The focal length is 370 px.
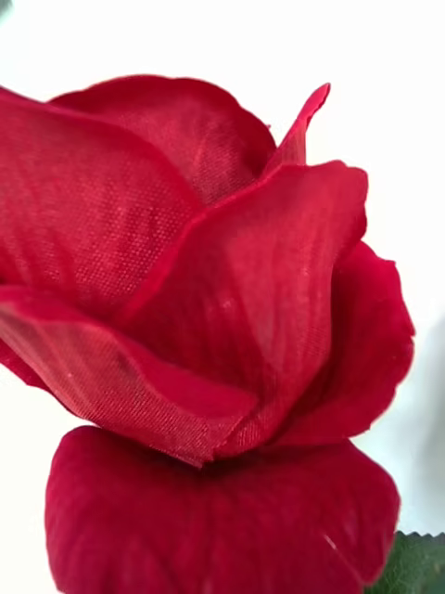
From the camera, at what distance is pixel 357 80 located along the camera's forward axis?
6.01 inches

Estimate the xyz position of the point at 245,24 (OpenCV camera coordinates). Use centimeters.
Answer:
(1.1, -12.2, 16.1)

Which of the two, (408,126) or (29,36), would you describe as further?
(29,36)

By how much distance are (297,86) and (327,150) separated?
0.032 m

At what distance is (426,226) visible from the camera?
0.143 metres

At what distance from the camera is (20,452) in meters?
0.151

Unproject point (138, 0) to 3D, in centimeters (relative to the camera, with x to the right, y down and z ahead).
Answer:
(-3.8, -13.9, 16.9)

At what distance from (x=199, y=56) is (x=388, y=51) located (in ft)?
0.267

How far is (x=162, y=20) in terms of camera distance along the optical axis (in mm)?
166

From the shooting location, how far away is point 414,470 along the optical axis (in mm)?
133

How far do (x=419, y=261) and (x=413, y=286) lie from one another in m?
0.010

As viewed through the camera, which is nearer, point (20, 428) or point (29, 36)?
point (20, 428)

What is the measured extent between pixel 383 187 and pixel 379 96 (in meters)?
0.040

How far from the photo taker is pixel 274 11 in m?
0.160

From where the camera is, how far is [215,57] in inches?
6.35

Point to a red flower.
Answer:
(213, 305)

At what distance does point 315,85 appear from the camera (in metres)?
0.154

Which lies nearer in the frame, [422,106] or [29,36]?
[422,106]
